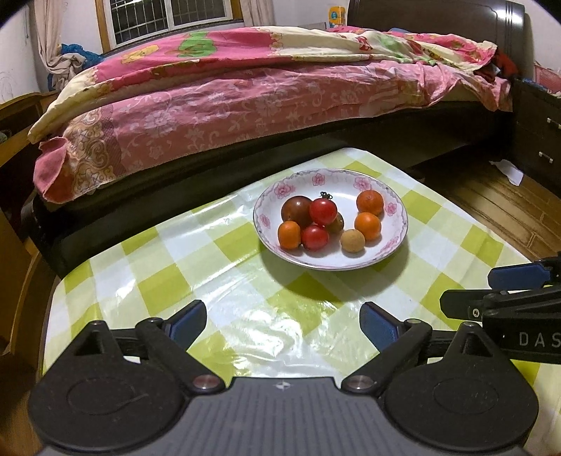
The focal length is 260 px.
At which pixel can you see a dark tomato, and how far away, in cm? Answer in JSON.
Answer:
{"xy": [295, 209], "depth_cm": 28.9}

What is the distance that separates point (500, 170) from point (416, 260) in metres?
1.183

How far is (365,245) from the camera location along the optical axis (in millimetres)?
286

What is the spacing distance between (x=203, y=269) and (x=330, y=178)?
0.693 ft

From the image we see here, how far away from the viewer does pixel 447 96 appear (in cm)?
53.8

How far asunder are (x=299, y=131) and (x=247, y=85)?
0.381ft

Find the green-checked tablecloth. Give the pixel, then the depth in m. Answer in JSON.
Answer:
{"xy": [217, 267], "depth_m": 0.291}

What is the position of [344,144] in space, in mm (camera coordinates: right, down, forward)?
(114, -182, 450)

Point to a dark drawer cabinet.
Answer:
(540,140)

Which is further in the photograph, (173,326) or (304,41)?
(304,41)

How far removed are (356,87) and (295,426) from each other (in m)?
0.501

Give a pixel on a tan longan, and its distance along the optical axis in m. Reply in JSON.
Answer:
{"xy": [352, 240], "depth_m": 0.271}

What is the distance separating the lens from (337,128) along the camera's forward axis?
43.4cm

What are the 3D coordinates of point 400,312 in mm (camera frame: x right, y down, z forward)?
(115, 68, 230)

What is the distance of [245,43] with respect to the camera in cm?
37.0

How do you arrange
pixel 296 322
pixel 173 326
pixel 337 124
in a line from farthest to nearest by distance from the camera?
1. pixel 337 124
2. pixel 296 322
3. pixel 173 326

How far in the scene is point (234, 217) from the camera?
34.7 centimetres

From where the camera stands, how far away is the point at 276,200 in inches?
13.30

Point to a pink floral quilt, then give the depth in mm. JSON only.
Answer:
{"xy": [245, 91], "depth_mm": 337}

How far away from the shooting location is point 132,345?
3.17 inches

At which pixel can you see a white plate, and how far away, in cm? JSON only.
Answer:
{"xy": [342, 191], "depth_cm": 35.2}

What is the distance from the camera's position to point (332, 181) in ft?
1.172
